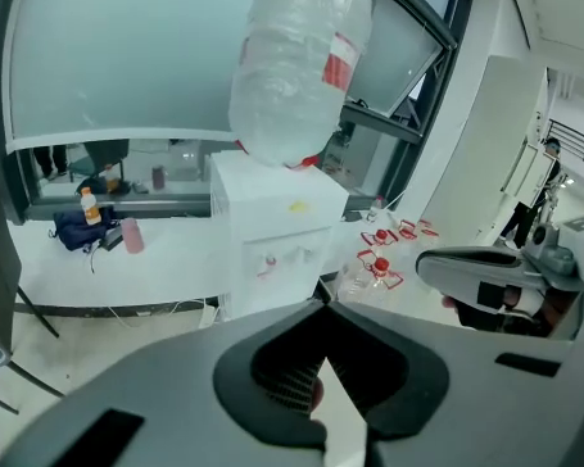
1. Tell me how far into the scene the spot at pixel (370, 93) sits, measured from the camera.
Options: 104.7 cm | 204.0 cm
104.7 cm
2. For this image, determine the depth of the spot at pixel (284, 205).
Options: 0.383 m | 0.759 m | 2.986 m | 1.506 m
0.383 m
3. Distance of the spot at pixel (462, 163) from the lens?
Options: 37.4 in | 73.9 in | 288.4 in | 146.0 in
37.4 in
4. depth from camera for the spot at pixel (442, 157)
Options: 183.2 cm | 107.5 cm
107.5 cm
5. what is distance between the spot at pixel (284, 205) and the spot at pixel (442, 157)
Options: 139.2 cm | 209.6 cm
139.2 cm
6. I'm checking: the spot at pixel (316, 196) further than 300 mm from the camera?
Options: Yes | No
Yes
